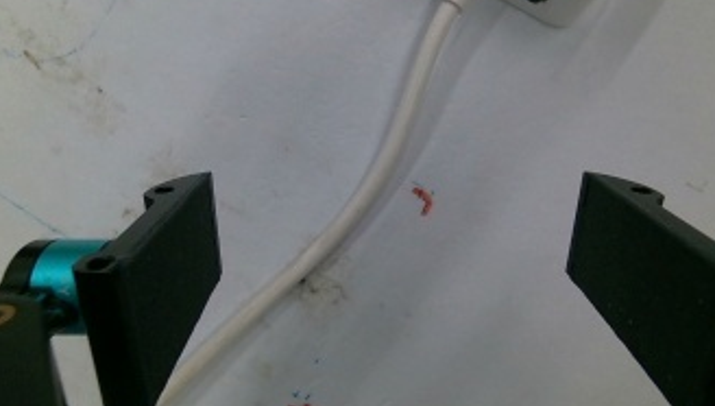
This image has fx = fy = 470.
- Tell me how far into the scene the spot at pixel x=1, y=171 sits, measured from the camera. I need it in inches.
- 7.7 inches
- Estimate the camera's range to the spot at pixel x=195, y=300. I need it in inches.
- 3.7 inches
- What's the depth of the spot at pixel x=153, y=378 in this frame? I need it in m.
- 0.076 metres
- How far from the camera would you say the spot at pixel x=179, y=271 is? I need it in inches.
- 3.5 inches
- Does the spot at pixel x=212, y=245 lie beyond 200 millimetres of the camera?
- nope
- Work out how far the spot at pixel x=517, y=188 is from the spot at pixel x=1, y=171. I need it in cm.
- 21.2 centimetres
